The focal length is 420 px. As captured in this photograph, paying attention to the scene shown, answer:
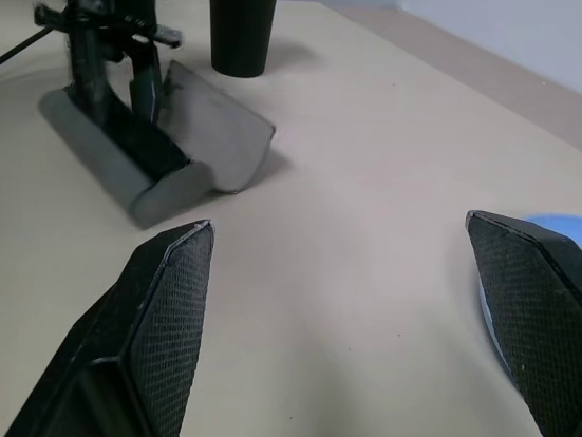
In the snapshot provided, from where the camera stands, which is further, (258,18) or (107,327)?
(258,18)

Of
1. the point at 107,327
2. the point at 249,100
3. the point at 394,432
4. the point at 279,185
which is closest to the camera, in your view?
the point at 107,327

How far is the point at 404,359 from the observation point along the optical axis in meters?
0.21

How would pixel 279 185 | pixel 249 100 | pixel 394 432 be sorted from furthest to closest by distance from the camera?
pixel 249 100, pixel 279 185, pixel 394 432

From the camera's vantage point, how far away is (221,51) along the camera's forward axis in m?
0.41

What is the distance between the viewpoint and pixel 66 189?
257 mm

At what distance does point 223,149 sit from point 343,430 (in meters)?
0.20

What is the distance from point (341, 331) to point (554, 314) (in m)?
0.15

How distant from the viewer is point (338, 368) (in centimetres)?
19.6

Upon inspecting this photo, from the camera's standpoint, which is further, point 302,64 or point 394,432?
point 302,64

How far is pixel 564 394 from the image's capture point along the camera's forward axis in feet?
0.21

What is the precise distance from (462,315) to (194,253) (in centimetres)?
19.2

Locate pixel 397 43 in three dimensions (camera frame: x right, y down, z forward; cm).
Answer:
(16.2, -26.6, 62.1)

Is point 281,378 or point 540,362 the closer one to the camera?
point 540,362

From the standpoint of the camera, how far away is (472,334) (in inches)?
8.79

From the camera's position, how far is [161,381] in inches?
2.67

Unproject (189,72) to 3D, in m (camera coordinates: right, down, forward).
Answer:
(-0.081, -0.117, 0.332)

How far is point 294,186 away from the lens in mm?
295

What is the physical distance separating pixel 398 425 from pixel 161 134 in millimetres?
214

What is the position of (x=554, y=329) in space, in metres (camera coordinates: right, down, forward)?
(0.043, 0.018, 0.067)

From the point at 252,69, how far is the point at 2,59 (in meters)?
0.22

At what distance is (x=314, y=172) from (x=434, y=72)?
0.33m

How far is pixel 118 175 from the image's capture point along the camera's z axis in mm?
250
